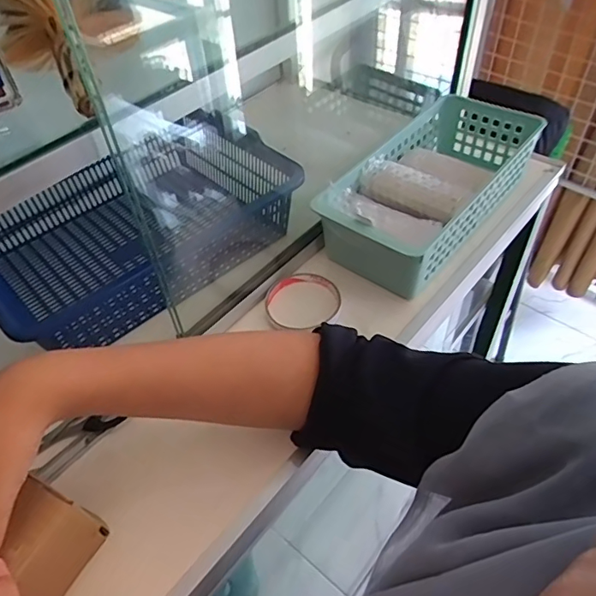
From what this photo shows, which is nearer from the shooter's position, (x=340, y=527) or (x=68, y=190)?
(x=68, y=190)

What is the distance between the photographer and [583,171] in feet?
5.26

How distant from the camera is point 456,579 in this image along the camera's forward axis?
25.6cm

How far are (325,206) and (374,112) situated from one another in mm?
340

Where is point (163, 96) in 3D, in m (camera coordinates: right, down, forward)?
(-0.320, -0.478, 1.203)

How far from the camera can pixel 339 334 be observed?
1.412ft

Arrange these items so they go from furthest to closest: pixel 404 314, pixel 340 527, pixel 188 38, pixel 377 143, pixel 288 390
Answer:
1. pixel 188 38
2. pixel 340 527
3. pixel 377 143
4. pixel 404 314
5. pixel 288 390

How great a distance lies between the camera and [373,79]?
743mm

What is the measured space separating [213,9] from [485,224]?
215.8 centimetres

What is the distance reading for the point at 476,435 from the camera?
296 millimetres

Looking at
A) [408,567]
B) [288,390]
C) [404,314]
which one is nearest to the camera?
[408,567]

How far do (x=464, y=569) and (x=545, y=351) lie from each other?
181.0cm

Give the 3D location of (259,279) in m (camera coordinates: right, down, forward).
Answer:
(-0.044, -0.021, 0.574)

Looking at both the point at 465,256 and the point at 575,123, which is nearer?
the point at 465,256

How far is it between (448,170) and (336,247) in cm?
17.3

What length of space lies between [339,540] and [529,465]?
3.877 ft

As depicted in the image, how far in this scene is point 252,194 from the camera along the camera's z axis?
66.0 cm

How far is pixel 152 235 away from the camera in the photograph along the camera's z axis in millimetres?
639

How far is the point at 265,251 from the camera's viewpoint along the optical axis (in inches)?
24.10

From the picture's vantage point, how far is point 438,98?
0.69m

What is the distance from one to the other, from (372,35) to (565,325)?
1250 mm

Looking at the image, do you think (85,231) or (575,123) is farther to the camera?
(575,123)

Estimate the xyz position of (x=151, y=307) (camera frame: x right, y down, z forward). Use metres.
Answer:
(-0.159, 0.011, 0.550)
